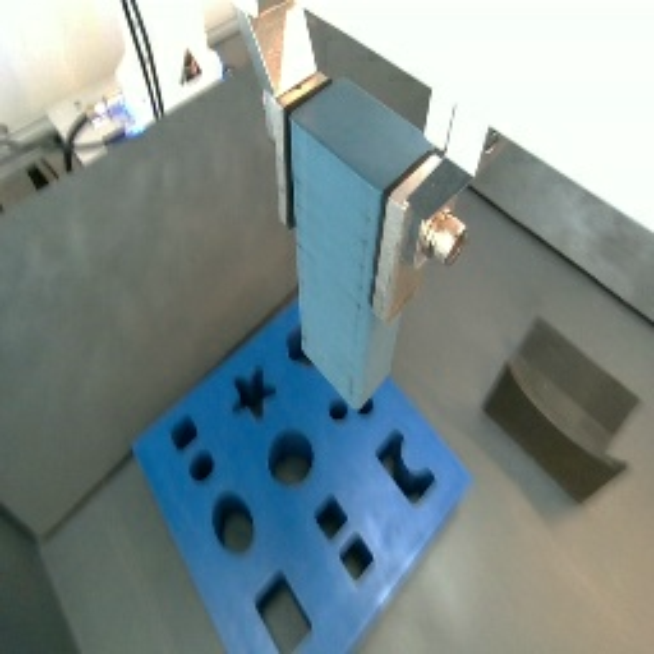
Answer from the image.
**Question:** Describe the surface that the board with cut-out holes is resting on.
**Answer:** A smooth grey bin floor

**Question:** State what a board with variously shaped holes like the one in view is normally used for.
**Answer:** It is normally used for fitting matching shaped pieces into the holes.

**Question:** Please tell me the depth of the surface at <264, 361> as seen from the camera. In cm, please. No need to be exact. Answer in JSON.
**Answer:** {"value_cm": 42}

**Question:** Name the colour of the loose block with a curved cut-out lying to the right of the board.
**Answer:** Dark grey-brown

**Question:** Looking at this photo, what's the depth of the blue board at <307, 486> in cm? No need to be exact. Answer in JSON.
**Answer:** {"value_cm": 36}

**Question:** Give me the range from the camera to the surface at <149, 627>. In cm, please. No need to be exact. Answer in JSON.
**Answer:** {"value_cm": 35}

